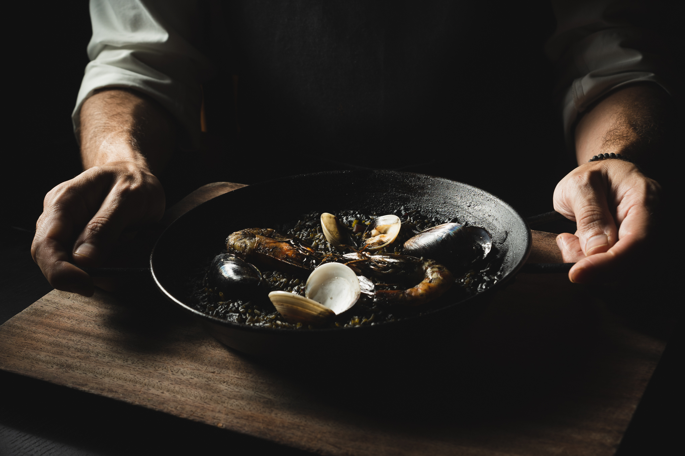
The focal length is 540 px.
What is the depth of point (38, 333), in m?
0.452
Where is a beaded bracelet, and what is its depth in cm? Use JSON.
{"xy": [609, 156], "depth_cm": 53.5}
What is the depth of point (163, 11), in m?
0.751
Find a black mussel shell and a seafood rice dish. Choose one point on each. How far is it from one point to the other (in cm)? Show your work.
Black mussel shell: pixel (451, 244), depth ≈ 46.0 cm
Seafood rice dish: pixel (345, 270), depth ≈ 44.1 cm
Offset in the image plane ≈ 9.2 cm
Depth offset = 46.0 - 44.1 = 1.9 cm
Total distance = √(offset in the image plane² + depth offset²) = √(9.2² + 1.9²) = 9.4 cm
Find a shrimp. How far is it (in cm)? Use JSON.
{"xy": [405, 271], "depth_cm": 45.1}
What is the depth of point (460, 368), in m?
0.394
